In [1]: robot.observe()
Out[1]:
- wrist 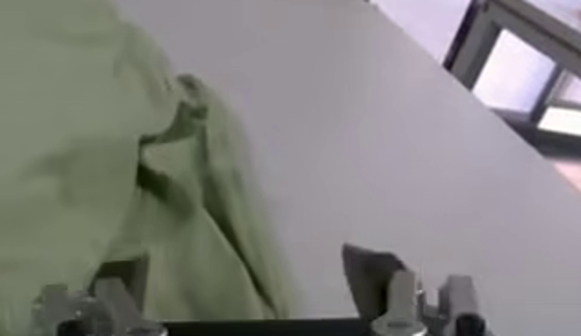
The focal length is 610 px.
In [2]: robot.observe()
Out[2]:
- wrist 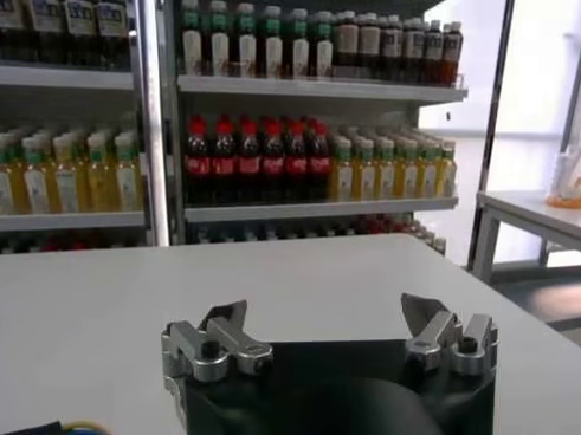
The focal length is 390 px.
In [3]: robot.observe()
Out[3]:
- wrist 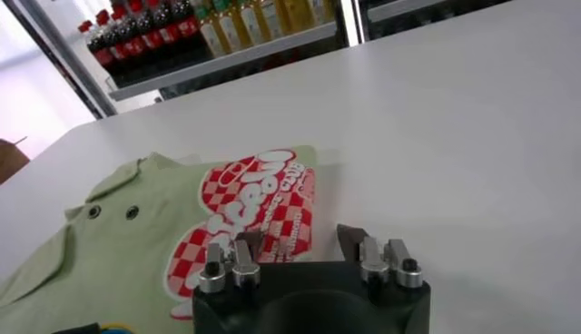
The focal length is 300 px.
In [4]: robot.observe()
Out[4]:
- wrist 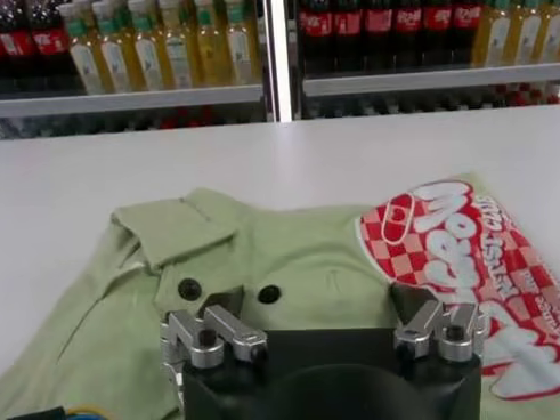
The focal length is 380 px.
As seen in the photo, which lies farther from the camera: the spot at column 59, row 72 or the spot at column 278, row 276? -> spot at column 59, row 72
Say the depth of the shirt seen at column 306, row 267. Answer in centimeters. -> 24.4
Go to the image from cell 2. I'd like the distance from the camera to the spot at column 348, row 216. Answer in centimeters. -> 144.0
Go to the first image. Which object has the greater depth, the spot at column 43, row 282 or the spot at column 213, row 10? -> spot at column 213, row 10
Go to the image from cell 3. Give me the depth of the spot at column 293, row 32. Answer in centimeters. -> 96.7
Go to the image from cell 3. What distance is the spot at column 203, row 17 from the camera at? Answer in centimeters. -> 96.4
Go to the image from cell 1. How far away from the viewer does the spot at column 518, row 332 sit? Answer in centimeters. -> 30.1
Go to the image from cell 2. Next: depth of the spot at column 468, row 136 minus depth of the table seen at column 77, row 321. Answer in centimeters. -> 141.2
